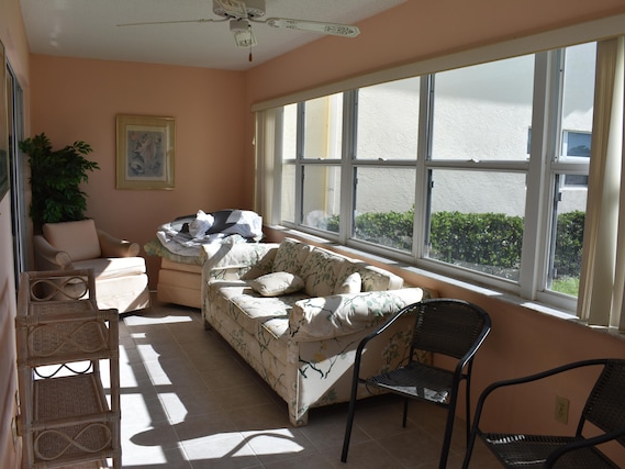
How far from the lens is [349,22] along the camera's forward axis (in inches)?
171

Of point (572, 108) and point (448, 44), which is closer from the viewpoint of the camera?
point (572, 108)

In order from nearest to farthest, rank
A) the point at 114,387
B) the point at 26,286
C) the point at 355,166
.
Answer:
the point at 114,387 < the point at 26,286 < the point at 355,166

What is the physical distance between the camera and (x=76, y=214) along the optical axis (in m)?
5.75

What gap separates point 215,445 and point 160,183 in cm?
400

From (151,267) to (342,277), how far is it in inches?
128

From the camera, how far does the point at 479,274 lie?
11.2ft

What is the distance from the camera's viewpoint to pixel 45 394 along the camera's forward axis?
8.16 feet

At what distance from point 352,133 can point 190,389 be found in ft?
7.53

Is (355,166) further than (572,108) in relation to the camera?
Yes

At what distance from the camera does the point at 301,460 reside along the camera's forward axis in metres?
2.91

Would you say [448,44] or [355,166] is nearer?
[448,44]

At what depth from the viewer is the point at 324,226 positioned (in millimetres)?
5370

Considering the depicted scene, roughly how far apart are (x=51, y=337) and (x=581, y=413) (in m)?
2.26

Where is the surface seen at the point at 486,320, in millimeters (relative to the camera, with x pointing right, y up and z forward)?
(855, -422, 2910)

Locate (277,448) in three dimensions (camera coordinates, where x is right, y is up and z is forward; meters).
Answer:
(-0.18, -1.09, 3.03)

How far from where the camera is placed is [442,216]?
375 centimetres

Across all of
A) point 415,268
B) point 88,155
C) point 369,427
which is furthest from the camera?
point 88,155

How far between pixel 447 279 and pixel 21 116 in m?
3.64

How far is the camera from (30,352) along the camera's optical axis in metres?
2.09

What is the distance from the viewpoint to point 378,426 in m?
3.29

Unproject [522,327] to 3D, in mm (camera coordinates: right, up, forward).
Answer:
(1039, -462, 2923)

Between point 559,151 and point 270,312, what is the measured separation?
2.01m
